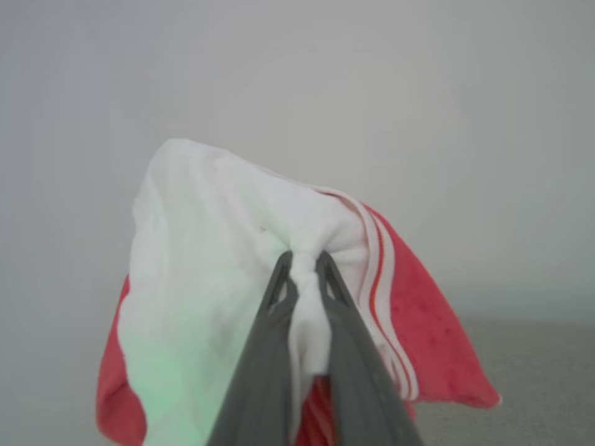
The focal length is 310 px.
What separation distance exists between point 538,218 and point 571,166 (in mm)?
87

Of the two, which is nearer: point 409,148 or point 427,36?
point 427,36

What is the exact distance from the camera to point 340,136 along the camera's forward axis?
437mm

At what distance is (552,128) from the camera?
0.361 metres

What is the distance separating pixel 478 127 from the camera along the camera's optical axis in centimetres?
38.6

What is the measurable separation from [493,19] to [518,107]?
4.34 inches

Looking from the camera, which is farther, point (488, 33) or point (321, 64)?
point (321, 64)

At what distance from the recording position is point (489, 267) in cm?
49.9

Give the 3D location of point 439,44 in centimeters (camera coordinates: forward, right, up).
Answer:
(34.4, 16.8, 21.2)

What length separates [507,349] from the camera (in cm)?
39.7

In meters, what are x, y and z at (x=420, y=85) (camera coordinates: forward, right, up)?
(0.377, 0.158, 0.177)

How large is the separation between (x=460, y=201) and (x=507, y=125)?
0.404 feet

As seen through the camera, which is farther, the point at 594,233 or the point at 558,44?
the point at 594,233

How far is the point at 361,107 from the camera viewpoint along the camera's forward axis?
411 mm

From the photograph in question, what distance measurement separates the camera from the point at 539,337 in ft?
1.321

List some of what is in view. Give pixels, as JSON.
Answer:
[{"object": "garment", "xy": [202, 260]}]

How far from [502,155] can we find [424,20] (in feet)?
0.673

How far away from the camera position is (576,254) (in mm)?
447
